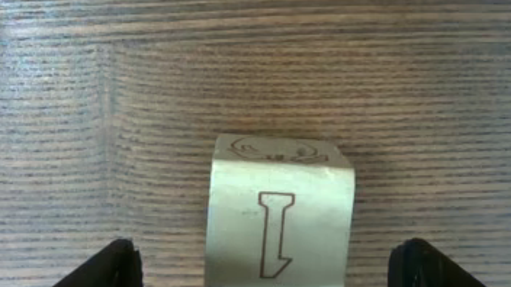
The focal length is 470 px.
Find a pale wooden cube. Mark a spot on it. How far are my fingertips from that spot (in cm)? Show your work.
Where the fingertips would meet: pixel (268, 264), depth ≈ 9.5 cm
Pale wooden cube: pixel (280, 197), depth ≈ 9.8 cm
Ahead = object depth - fingertip depth = 9.8 - 9.5 = 0.3 cm
Right of the fingertips ≈ 0.2 cm
Down from the fingertips ≈ -1.3 cm
Straight-line distance = sqrt(ahead^2 + right^2 + down^2) = sqrt(0.3^2 + 0.2^2 + (-1.3)^2) = 1.3 cm
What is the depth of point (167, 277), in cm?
13.1
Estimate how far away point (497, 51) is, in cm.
12.9
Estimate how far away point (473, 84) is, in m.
0.130
